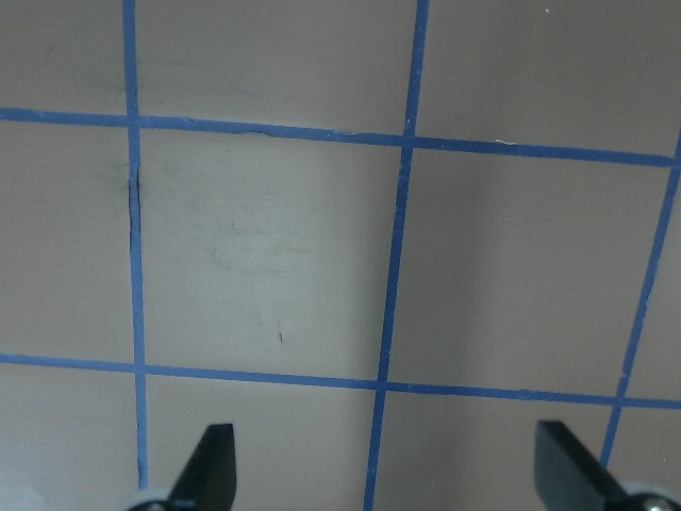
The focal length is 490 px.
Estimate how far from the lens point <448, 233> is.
45.1 cm.
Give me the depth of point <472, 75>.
41.6 cm.
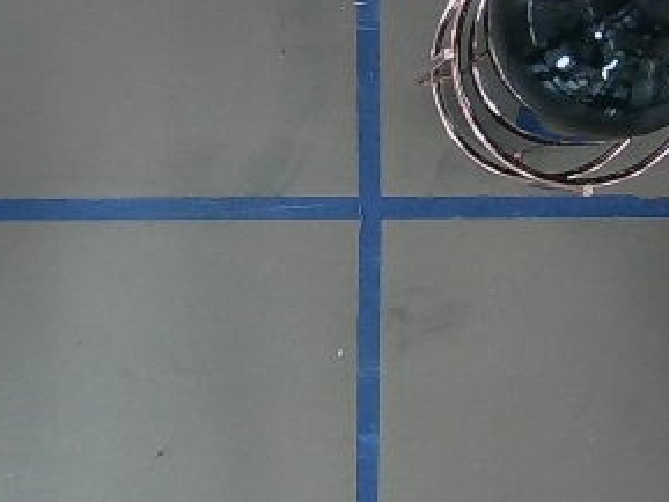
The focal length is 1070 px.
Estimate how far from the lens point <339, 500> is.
47.9 cm.
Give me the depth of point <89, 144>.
46.1 cm.
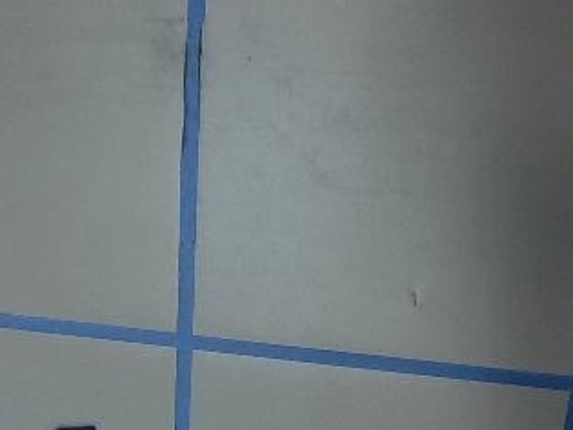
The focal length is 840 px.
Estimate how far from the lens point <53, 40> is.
47.6 cm.
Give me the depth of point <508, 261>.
49.0 cm.
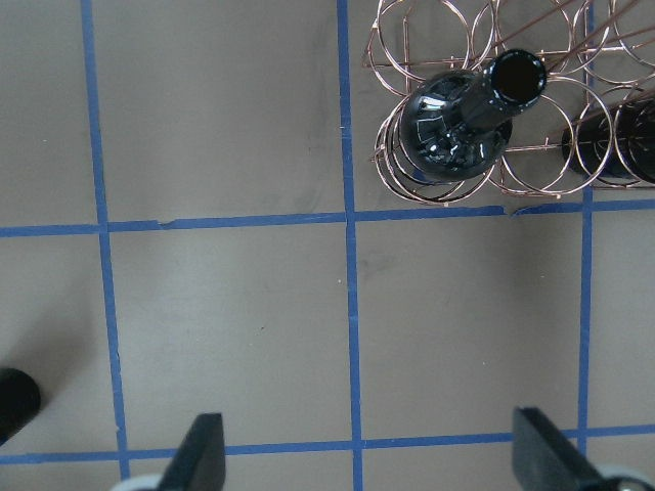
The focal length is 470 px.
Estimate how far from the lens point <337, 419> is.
49.1 cm.
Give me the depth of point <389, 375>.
48.6 cm.
